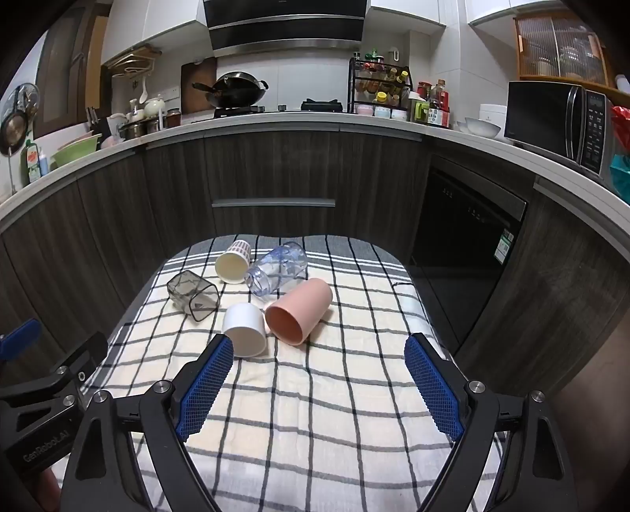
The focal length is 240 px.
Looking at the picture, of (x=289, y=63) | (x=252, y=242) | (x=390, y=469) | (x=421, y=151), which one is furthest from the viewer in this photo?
(x=289, y=63)

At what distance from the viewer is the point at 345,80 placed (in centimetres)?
116.9

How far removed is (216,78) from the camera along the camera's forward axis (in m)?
1.115

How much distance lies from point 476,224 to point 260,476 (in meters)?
0.788

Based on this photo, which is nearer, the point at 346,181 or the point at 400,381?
the point at 400,381

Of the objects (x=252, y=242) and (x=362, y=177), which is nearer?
(x=252, y=242)

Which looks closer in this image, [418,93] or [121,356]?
[121,356]

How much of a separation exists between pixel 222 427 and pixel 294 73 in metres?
1.697

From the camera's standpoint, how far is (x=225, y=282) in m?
0.501

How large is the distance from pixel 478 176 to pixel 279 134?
778mm

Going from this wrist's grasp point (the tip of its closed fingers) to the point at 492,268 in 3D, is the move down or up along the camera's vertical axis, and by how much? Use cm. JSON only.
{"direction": "up", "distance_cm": 4.5}

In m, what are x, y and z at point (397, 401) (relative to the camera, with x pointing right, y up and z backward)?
(0.112, -0.182, -0.291)

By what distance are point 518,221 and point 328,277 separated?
0.485 meters

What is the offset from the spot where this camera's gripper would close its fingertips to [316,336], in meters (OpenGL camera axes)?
(-0.002, -0.072, -0.264)

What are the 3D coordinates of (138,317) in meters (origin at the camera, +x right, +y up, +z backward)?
(-0.364, -0.094, -0.393)

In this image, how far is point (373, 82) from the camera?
3.441ft

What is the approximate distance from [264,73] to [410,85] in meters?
0.899

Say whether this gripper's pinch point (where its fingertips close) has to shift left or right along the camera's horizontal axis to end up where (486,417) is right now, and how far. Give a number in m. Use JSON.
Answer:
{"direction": "right", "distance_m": 0.052}

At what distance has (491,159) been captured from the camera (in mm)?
492

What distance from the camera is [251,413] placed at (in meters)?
0.273

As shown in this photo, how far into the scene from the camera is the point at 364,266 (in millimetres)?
562

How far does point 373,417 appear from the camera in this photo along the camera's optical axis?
0.275m

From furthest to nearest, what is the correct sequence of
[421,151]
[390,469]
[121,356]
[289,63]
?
[289,63]
[421,151]
[121,356]
[390,469]

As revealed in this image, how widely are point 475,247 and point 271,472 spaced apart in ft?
2.470

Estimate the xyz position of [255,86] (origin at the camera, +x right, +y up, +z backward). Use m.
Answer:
(-0.311, 0.930, -0.937)

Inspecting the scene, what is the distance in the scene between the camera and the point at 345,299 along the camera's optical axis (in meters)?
0.467

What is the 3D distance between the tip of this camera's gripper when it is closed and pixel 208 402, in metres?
0.068
